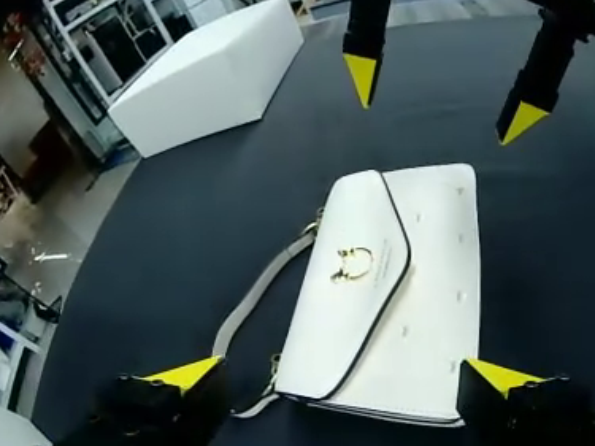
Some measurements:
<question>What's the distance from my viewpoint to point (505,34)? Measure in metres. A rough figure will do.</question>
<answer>approximately 0.52 meters</answer>
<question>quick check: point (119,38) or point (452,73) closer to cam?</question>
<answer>point (452,73)</answer>
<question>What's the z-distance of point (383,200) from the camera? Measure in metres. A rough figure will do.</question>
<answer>approximately 0.27 meters</answer>
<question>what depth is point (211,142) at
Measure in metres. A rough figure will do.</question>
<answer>approximately 0.60 meters</answer>
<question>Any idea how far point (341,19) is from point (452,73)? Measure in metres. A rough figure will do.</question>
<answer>approximately 0.54 meters</answer>
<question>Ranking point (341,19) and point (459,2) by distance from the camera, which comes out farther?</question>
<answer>point (341,19)</answer>
